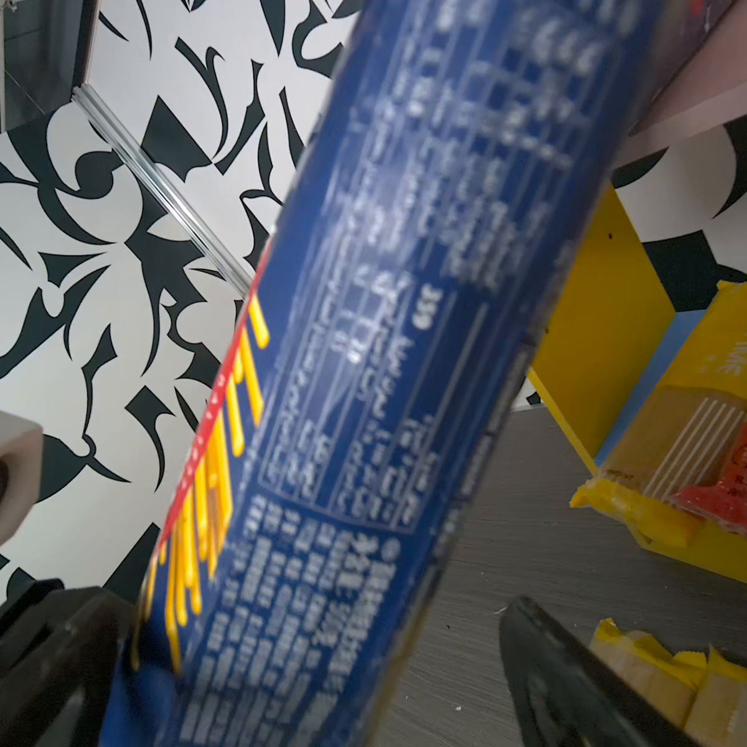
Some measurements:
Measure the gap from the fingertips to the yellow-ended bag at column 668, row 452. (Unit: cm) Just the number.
36.5
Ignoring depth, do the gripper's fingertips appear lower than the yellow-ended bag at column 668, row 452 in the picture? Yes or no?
yes
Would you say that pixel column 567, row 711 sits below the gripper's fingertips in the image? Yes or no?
yes
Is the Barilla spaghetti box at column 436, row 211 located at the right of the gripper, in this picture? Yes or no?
yes
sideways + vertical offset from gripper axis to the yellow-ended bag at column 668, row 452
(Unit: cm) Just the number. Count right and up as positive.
[28.3, -11.0]
